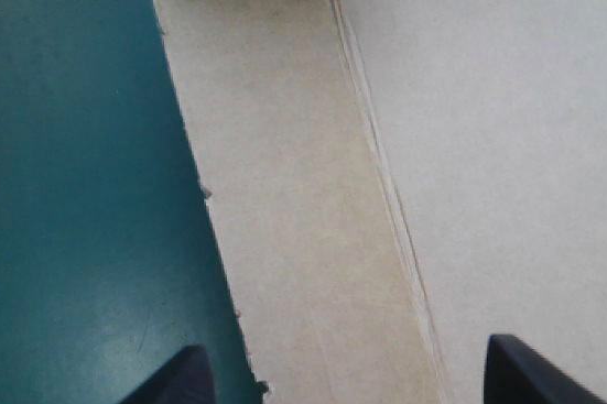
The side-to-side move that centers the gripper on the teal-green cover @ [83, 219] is 13.9cm to the left.
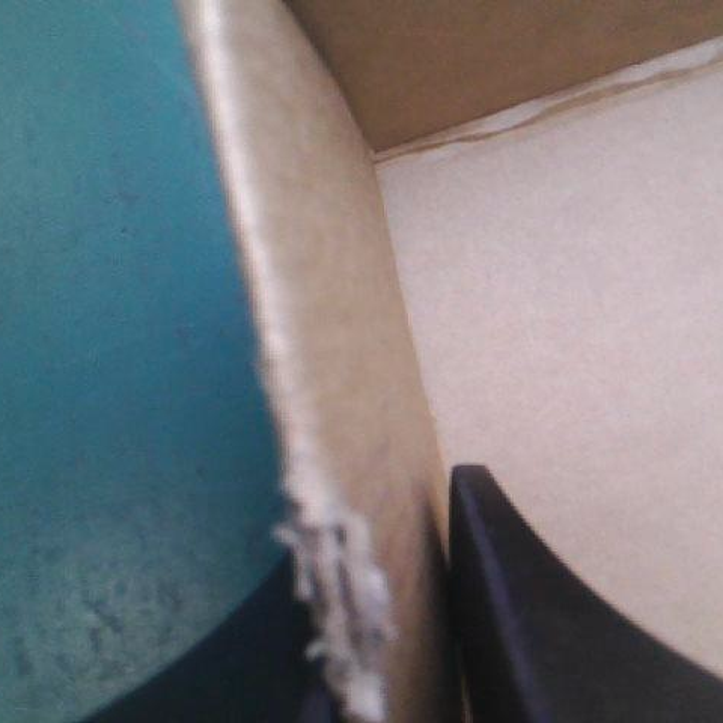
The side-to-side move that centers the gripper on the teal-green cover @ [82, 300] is 7.9cm to the left.
